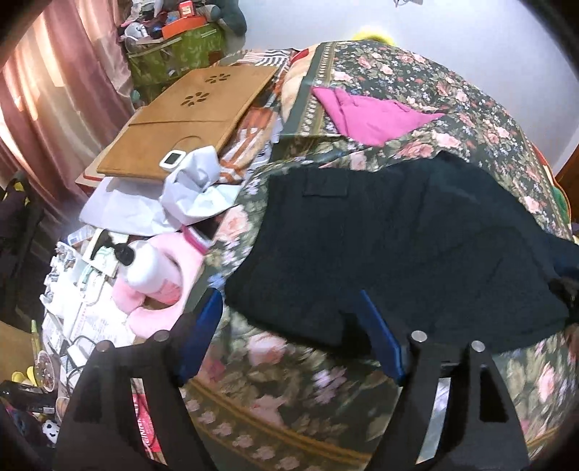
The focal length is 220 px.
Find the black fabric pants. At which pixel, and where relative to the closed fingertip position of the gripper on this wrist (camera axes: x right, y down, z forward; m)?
(398, 246), offset (0.089, -0.024, 0.037)

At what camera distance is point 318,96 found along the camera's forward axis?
0.38 meters

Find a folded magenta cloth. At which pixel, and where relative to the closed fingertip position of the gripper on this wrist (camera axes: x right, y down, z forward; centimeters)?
[369, 116], offset (15.4, -26.3, 24.0)

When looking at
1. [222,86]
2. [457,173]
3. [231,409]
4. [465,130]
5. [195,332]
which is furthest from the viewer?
[222,86]

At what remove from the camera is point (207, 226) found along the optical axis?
354mm

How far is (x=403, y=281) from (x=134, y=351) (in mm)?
168

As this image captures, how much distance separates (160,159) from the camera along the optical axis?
13.93 inches

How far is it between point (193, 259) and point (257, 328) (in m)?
0.19

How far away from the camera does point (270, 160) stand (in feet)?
1.18

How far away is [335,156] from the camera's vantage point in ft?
0.99

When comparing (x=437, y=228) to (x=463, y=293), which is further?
(x=437, y=228)

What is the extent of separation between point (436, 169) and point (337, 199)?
0.435 feet

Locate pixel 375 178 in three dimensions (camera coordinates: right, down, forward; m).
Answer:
(0.091, -0.059, 0.222)

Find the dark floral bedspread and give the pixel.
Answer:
(452, 98)

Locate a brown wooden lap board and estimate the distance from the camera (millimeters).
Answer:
[188, 123], 405 millimeters

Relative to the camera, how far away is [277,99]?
0.59 m

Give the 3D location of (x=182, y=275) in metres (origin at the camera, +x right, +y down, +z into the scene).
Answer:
(-0.173, 0.067, 0.322)

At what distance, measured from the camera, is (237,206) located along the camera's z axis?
0.812 ft

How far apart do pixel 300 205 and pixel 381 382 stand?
0.17 metres

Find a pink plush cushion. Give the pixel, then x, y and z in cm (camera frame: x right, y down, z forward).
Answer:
(188, 261), at (-15.9, 4.2, 32.0)

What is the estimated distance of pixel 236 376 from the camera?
0.14 meters

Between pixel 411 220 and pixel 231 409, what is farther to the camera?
pixel 411 220
